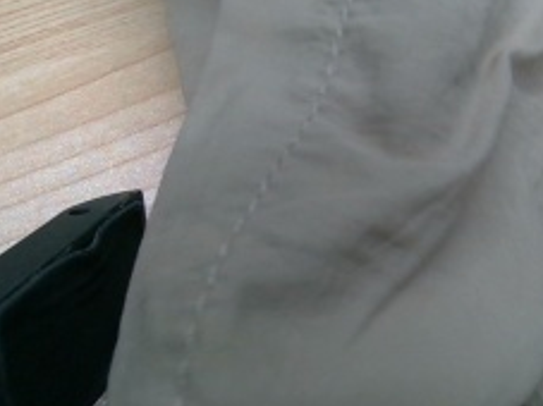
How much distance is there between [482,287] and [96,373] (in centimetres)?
5.9

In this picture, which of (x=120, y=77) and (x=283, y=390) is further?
(x=120, y=77)

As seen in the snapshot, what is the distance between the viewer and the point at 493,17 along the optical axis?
0.090m

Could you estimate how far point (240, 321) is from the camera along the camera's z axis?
0.079 metres

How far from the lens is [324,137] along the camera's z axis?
8.4 centimetres

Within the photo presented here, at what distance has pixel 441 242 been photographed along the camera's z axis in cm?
8.2

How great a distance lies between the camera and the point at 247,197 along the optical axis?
0.267 ft

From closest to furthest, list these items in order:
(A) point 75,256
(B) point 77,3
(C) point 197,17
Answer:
(A) point 75,256 < (C) point 197,17 < (B) point 77,3

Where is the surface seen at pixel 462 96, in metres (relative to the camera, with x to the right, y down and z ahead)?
(0.034, -0.019, 0.087)

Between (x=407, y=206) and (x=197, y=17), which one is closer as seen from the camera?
(x=407, y=206)

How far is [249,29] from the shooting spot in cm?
9.2

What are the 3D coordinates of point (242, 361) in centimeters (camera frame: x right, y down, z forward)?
(-0.4, 2.3, 7.8)

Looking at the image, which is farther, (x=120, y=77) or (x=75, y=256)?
(x=120, y=77)

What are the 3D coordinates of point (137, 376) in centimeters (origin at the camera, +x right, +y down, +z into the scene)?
(-1.8, 2.4, 7.8)

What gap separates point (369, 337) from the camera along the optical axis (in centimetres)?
7.9

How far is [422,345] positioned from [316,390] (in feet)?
0.056

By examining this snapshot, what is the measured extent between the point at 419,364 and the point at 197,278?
3.5cm

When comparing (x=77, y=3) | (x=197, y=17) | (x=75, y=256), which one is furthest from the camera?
(x=77, y=3)

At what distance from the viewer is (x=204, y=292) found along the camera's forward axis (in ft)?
0.257

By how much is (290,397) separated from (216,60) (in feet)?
0.184

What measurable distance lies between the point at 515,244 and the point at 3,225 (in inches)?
3.87

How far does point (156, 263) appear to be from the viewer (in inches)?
3.15

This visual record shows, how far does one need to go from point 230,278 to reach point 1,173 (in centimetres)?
6.7
